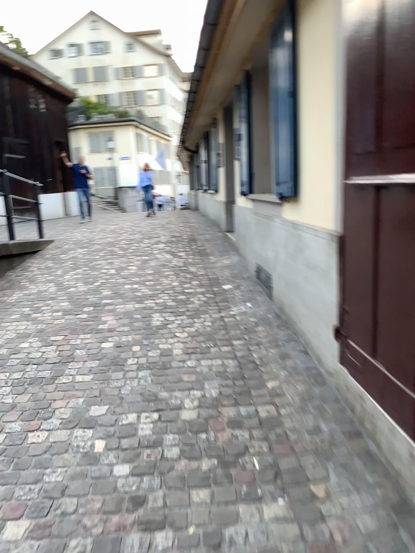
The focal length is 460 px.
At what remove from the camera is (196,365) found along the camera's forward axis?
304cm

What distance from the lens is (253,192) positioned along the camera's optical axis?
470cm

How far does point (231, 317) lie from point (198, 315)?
0.95 feet

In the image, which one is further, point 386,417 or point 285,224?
point 285,224

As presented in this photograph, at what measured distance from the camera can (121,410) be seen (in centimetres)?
253

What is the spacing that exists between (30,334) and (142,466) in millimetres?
2032

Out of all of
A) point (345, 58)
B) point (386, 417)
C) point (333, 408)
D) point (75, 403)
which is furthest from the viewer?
point (75, 403)

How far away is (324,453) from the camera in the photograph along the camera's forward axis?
2.06 meters

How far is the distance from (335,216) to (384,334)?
0.75m

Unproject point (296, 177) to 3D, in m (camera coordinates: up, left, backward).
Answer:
(0.62, -0.59, -3.02)

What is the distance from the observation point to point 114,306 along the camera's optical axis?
14.1 ft

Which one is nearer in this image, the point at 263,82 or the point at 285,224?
the point at 285,224

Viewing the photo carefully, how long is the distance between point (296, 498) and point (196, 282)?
3.28m

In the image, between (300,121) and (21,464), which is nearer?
(21,464)

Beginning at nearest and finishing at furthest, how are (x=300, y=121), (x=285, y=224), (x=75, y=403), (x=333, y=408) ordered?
1. (x=333, y=408)
2. (x=75, y=403)
3. (x=300, y=121)
4. (x=285, y=224)

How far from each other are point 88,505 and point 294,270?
6.51 feet

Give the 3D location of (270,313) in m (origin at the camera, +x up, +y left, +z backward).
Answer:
(-0.37, -0.55, -3.92)

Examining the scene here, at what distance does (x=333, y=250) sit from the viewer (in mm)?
2420

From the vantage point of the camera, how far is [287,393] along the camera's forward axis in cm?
261

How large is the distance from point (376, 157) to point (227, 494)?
149 centimetres

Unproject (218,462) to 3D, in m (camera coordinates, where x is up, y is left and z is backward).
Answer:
(-0.87, -0.05, -2.07)

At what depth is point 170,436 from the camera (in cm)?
228

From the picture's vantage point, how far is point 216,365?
3.03 m
